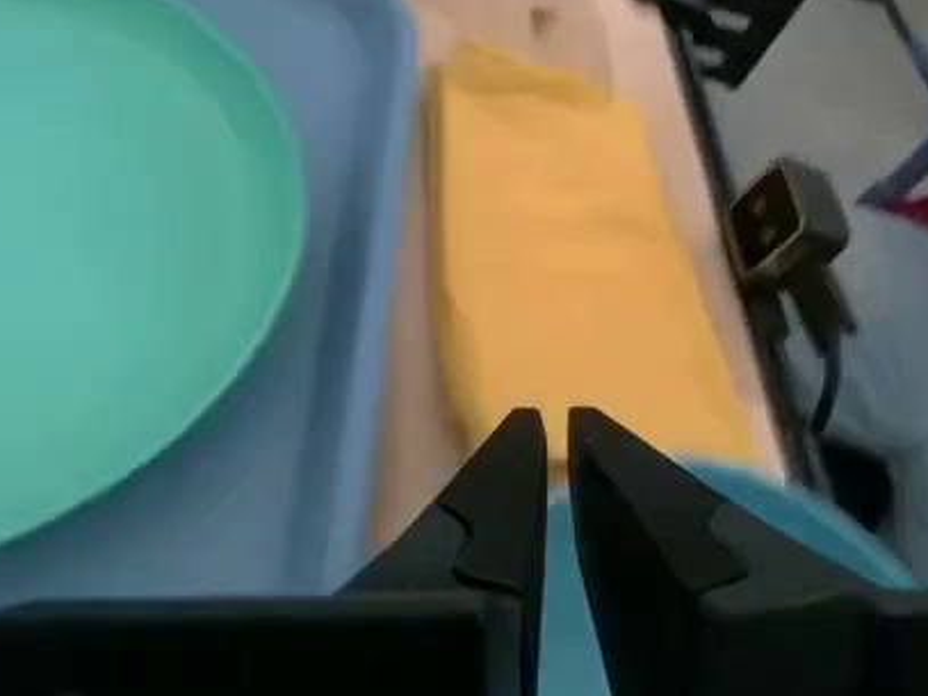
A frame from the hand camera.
Prompt: Is the separation between the napkin near (578,247) and the tool tip below 100 mm? (Y/N)
Response: N.

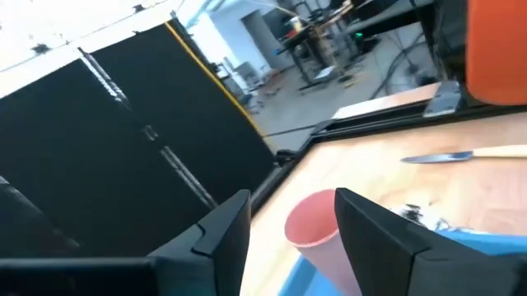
Prompt: Is the separation between the knife near (461,154) and the tool tip below 550 mm? (Y/N)
Response: Y.

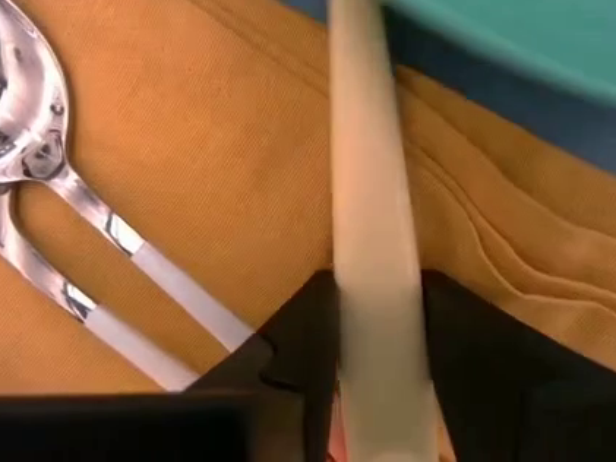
Prompt: Is the separation between the pale stick near (369,155) and the tool tip below 50 mm? (Y/N)
Response: Y.

